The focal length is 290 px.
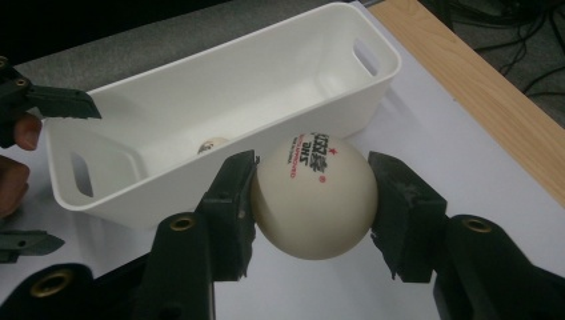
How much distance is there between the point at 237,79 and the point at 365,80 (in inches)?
5.07

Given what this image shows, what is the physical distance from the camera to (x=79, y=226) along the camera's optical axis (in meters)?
0.28

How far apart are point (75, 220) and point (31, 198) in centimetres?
5.9

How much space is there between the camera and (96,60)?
128.8 centimetres

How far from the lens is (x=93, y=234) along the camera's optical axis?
0.913 ft

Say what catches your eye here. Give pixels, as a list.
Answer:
- ball (313,196)

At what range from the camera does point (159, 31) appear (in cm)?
134.7

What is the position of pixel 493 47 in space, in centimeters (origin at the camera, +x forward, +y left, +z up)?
(121.2, -89.2, 47.3)

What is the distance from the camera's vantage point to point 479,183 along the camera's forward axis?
29.0cm

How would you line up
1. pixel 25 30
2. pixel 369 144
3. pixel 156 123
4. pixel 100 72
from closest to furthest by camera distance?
pixel 156 123
pixel 369 144
pixel 25 30
pixel 100 72

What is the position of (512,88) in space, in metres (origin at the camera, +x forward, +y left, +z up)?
(0.363, -0.291, 0.089)

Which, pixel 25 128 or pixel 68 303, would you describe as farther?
pixel 25 128

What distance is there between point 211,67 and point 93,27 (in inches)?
44.97

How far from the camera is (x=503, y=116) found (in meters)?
0.34

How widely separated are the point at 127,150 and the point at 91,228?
3.29 inches

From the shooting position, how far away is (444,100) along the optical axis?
333 millimetres

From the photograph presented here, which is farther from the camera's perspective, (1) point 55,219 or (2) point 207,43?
(2) point 207,43

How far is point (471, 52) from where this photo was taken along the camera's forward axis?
0.39m
